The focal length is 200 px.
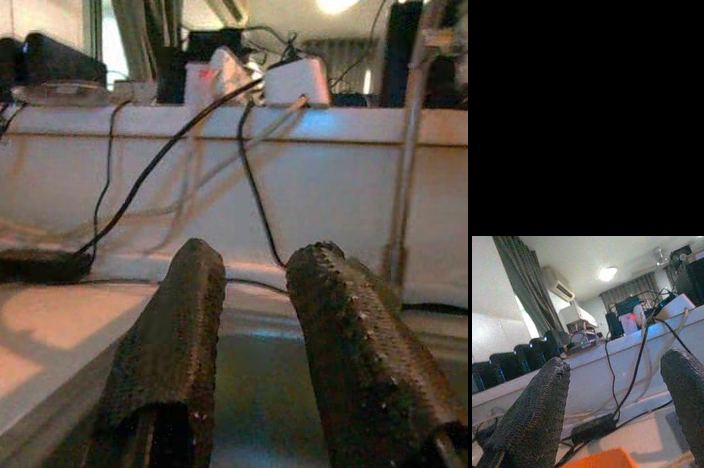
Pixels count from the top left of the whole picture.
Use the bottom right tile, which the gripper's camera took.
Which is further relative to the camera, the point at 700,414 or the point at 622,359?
the point at 622,359

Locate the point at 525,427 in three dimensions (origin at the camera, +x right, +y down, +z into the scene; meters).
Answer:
(-0.019, 0.024, 0.062)

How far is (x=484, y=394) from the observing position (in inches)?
25.58

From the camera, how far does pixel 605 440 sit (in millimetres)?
501

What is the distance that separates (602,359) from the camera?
57.5 cm

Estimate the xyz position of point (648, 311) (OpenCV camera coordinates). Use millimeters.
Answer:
(175, -117, 554)

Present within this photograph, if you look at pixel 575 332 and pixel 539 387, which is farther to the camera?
pixel 575 332

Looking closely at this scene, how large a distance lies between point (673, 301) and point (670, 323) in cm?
6.0

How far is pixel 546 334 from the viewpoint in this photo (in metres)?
0.68

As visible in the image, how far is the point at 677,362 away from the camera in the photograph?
0.08 metres

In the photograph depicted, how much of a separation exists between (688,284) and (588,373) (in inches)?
18.02

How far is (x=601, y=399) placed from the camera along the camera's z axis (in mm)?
585

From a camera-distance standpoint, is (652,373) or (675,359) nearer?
(675,359)

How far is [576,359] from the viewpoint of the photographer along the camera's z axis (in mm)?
585

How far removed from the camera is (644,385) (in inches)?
22.15

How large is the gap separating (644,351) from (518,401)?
50.6 centimetres

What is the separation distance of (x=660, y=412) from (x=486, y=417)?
0.56m
